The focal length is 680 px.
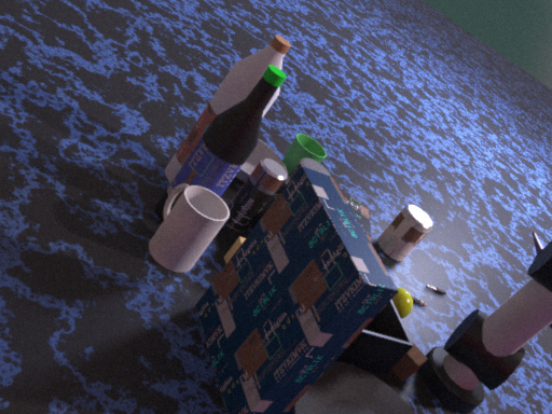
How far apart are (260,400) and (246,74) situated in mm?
518

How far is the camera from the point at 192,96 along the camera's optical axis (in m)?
1.51

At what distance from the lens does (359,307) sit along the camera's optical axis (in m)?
0.75

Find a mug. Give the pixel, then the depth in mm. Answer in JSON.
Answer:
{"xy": [188, 226], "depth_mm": 970}

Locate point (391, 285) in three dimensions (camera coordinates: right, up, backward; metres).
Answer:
(0.130, -0.087, -0.752)

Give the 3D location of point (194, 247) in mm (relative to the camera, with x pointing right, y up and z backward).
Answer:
(-116, -58, -990)

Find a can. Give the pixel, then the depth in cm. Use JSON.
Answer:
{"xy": [404, 233], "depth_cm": 143.3}

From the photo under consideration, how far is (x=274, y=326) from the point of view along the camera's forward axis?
82.4cm

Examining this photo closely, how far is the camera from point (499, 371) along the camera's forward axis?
3.634 feet

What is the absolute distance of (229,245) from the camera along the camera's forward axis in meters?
1.15

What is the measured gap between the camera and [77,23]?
4.775ft

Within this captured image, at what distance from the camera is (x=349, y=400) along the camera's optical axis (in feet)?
3.31

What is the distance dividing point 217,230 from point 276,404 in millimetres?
273

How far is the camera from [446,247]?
1711 millimetres
